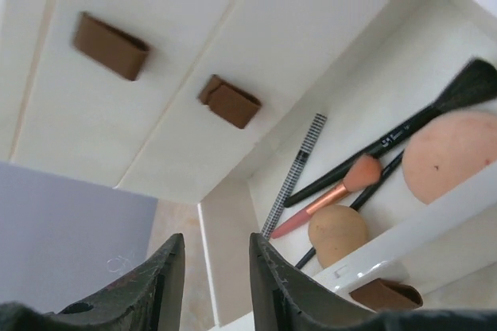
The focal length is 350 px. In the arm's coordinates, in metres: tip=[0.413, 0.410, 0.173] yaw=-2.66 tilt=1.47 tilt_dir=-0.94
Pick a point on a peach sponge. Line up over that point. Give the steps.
Peach sponge: pixel (337, 232)
Where the gripper would land: (326, 269)
Error right in the picture ≈ -0.005 m (measured in the arm's xy plane; from this camera angle, the point appears right of the landing spot)
Error up in the picture ≈ 0.029 m
Picture right, in the arm's axes = (cos(yaw), sin(yaw)) = (cos(-2.66), sin(-2.66)) = (-0.886, -0.463)
Picture up, in the arm's axes = (-sin(yaw), cos(yaw)) = (0.463, -0.886)
Move = error right × picture right + error up × picture up = -0.005 × (-0.886, -0.463) + 0.029 × (0.463, -0.886) = (0.018, -0.023) m
Goal = tip + move = (0.413, 0.410) + (0.018, -0.023) = (0.431, 0.387) m
Length of the move = √(0.018² + (-0.023)²) = 0.029 m
Lined up already (within 0.02 m)? 0.029 ≥ 0.02, so no
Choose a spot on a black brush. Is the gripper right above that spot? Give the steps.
Black brush: pixel (398, 128)
Where the gripper would land: (326, 269)
Error right in the picture ≈ 0.039 m
Error up in the picture ≈ 0.095 m
Picture right, in the arm's axes = (cos(yaw), sin(yaw)) = (cos(-2.66), sin(-2.66)) = (-0.886, -0.463)
Picture up, in the arm's axes = (-sin(yaw), cos(yaw)) = (0.463, -0.886)
Move = error right × picture right + error up × picture up = 0.039 × (-0.886, -0.463) + 0.095 × (0.463, -0.886) = (0.009, -0.102) m
Goal = tip + move = (0.413, 0.410) + (0.009, -0.102) = (0.422, 0.308) m
Length of the move = √(0.009² + (-0.102)²) = 0.102 m
Lined up (within 0.02 m)? 0.102 ≥ 0.02, so no
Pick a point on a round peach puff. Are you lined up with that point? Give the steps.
Round peach puff: pixel (458, 155)
Where the gripper would land: (326, 269)
Error right in the picture ≈ 0.065 m
Error up in the picture ≈ 0.056 m
Picture right, in the arm's axes = (cos(yaw), sin(yaw)) = (cos(-2.66), sin(-2.66)) = (-0.886, -0.463)
Picture up, in the arm's axes = (-sin(yaw), cos(yaw)) = (0.463, -0.886)
Move = error right × picture right + error up × picture up = 0.065 × (-0.886, -0.463) + 0.056 × (0.463, -0.886) = (-0.032, -0.080) m
Goal = tip + move = (0.413, 0.410) + (-0.032, -0.080) = (0.381, 0.330) m
Length of the move = √((-0.032)² + (-0.080)²) = 0.086 m
Lined up (within 0.02 m)? 0.086 ≥ 0.02, so no
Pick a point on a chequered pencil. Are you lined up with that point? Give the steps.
Chequered pencil: pixel (297, 174)
Where the gripper would land: (326, 269)
Error right in the picture ≈ -0.059 m
Error up in the picture ≈ 0.112 m
Picture right, in the arm's axes = (cos(yaw), sin(yaw)) = (cos(-2.66), sin(-2.66)) = (-0.886, -0.463)
Picture up, in the arm's axes = (-sin(yaw), cos(yaw)) = (0.463, -0.886)
Move = error right × picture right + error up × picture up = -0.059 × (-0.886, -0.463) + 0.112 × (0.463, -0.886) = (0.104, -0.072) m
Goal = tip + move = (0.413, 0.410) + (0.104, -0.072) = (0.517, 0.338) m
Length of the move = √(0.104² + (-0.072)²) = 0.126 m
Lined up (within 0.02 m)? 0.126 ≥ 0.02, so no
